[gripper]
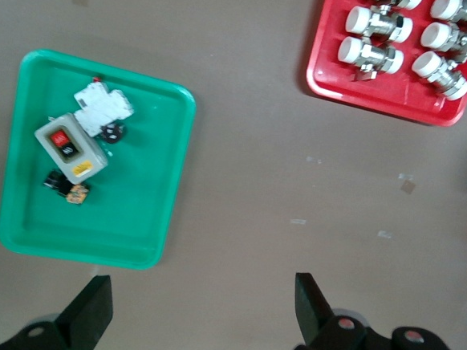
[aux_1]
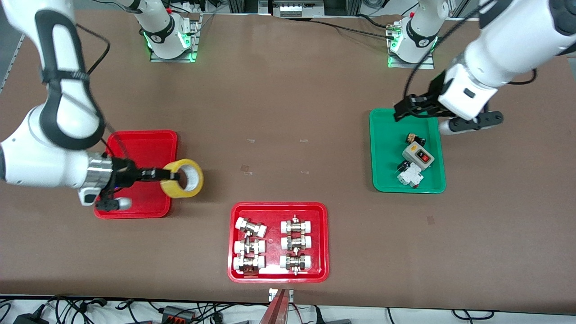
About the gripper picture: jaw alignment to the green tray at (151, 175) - Left by 118 mm, then up by 7 mm
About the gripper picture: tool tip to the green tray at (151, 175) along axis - 379 mm
